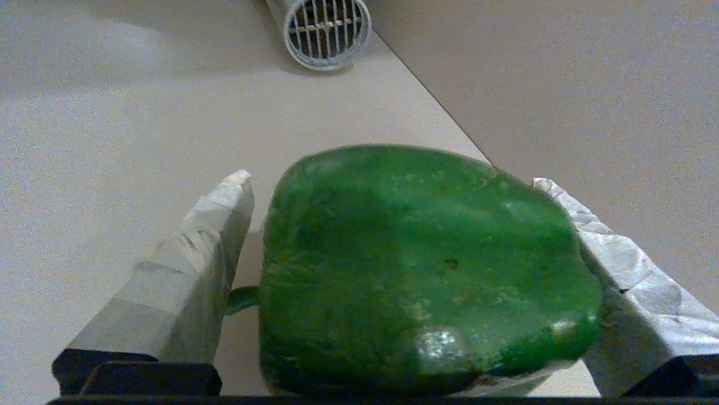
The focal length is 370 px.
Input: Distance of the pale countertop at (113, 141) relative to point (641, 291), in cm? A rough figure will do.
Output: 23 cm
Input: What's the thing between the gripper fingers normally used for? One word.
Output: Eating
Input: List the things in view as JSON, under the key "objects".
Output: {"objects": ["green pepper", "left gripper finger", "right gripper finger", "round piece with slatted end", "pale surface"]}
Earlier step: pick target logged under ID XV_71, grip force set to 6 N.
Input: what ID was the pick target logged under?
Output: It was XV_71
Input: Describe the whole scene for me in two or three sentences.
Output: A gripper with two fingers wrapped in whitish material is holding or closing around a big green pepper, with its stem pointing left. Behind it is a plain pale surface meeting another plain surface along a diagonal edge. A light-coloured round piece with a slatted end is at the top.
